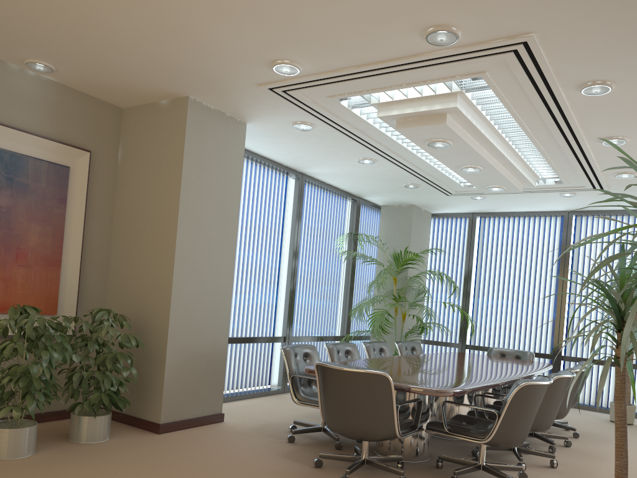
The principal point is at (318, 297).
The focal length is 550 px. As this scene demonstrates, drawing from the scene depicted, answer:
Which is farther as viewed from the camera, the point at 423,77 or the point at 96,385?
the point at 96,385

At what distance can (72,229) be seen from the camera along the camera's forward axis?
505cm

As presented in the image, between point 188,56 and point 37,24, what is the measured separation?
1.02 m

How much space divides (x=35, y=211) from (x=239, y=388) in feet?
10.6

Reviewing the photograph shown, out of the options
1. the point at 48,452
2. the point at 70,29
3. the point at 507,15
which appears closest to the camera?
the point at 507,15

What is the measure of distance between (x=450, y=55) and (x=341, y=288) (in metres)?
5.44

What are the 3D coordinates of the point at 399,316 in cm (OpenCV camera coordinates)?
(134, 32, 915)

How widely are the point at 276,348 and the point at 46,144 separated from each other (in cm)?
389

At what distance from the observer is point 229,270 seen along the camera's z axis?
5515mm

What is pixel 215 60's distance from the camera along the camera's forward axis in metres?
4.13

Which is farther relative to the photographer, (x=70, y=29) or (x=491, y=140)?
(x=491, y=140)

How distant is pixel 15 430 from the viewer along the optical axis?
3.90 m

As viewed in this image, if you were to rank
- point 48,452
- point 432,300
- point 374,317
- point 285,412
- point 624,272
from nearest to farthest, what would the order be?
point 624,272 → point 48,452 → point 285,412 → point 374,317 → point 432,300

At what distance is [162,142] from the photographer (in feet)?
16.7

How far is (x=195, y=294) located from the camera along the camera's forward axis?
515cm

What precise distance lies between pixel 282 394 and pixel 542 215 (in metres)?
5.04

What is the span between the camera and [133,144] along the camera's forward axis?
5.32m

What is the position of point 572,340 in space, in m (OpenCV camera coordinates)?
(3.98, 0.68, 8.60)

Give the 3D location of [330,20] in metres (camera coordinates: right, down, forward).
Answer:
(0.08, -1.72, 3.41)

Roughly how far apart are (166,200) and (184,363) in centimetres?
151

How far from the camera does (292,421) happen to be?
19.3 feet

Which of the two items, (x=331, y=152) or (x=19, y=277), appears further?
(x=331, y=152)

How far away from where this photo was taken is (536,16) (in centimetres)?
316
